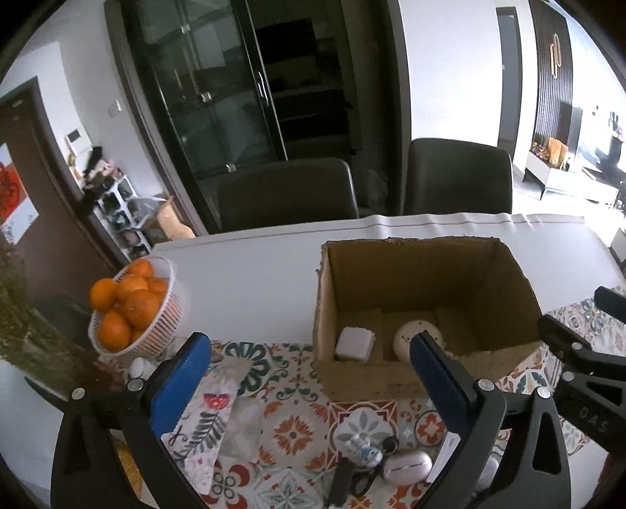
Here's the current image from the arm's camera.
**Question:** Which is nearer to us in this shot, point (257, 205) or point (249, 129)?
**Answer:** point (257, 205)

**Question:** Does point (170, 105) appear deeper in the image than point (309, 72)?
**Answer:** no

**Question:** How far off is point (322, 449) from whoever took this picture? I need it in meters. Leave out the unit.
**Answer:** 0.246

